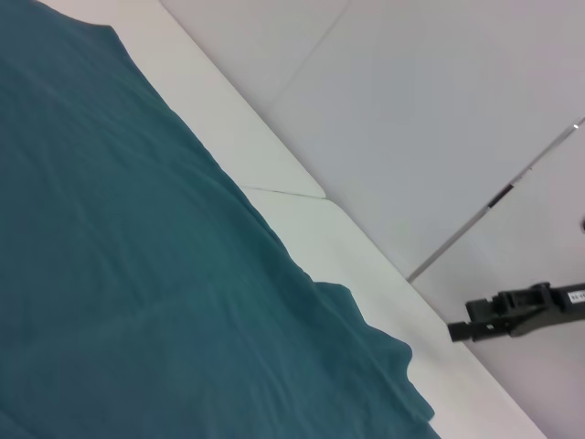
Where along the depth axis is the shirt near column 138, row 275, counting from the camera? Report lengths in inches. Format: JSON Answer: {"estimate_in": 15.7}
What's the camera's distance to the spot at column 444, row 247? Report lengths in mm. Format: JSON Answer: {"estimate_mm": 812}
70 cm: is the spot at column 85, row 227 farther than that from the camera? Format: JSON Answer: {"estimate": false}
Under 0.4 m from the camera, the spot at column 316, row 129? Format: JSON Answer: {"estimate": false}
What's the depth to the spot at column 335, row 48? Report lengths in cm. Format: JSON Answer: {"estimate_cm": 88.8}
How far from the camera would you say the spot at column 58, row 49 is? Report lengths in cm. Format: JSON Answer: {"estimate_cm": 59.0}
